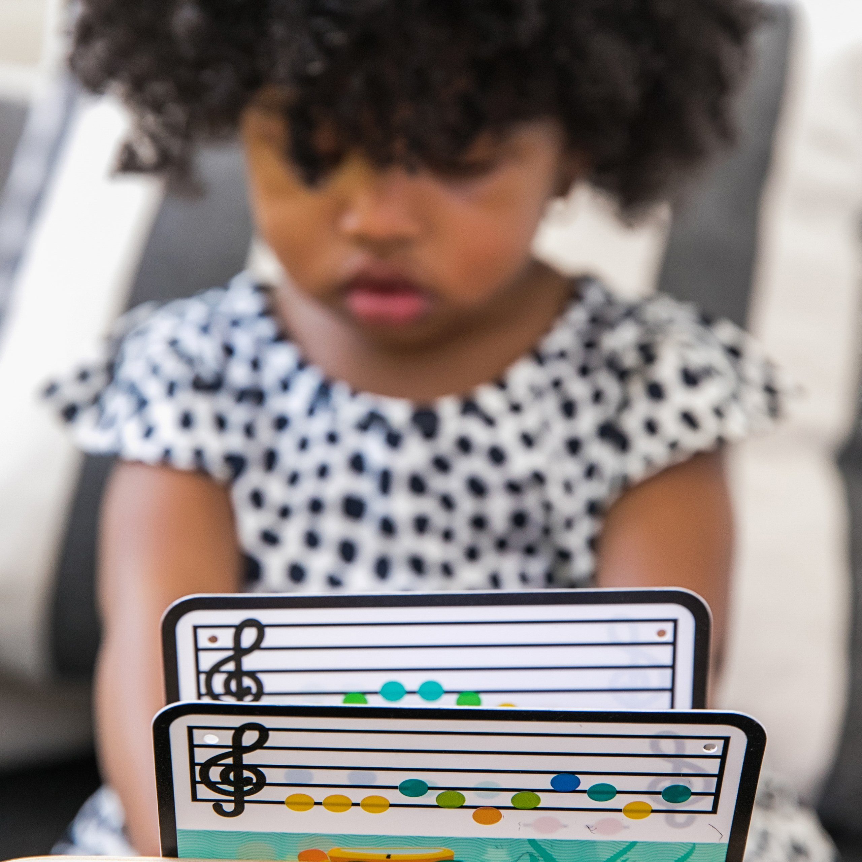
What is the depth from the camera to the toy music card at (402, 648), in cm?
81.2
